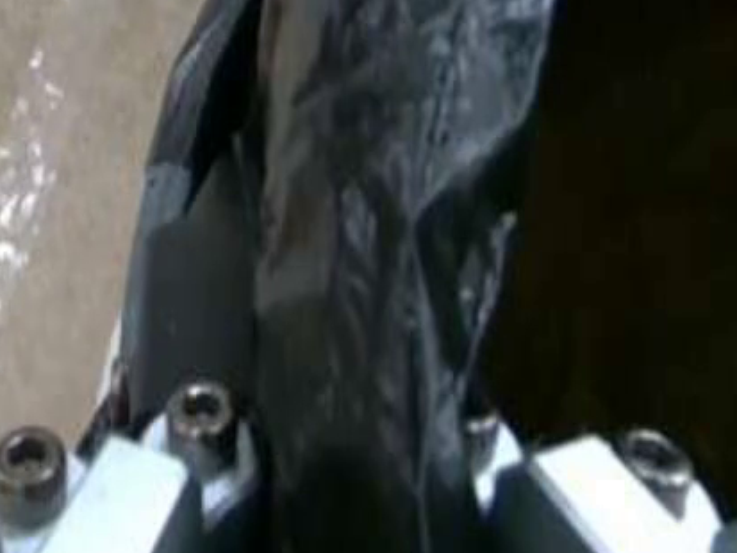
Q: Is the spot at pixel 595,550 nearer the camera than the spot at pixel 49,393, or is it the reverse?
A: The spot at pixel 595,550.
Q: Is the spot at pixel 643,519 nearer the camera than the spot at pixel 125,81, or is it the reverse?
A: The spot at pixel 643,519.
Q: Is the spot at pixel 546,519 nearer the camera than the spot at pixel 57,120, or is it the reverse?
A: The spot at pixel 546,519.
Q: What is the depth value of the spot at pixel 156,18, in cm? No need to be exact.
A: 74 centimetres.
Q: How long would a straight line from the spot at pixel 595,550 to the spot at pixel 57,120 be, in cm? No need to be exact.
A: 64 centimetres.
Q: Any idea how far the spot at pixel 156,18 is from the spot at pixel 49,393, in cm? No need to be exact.
A: 29 centimetres.
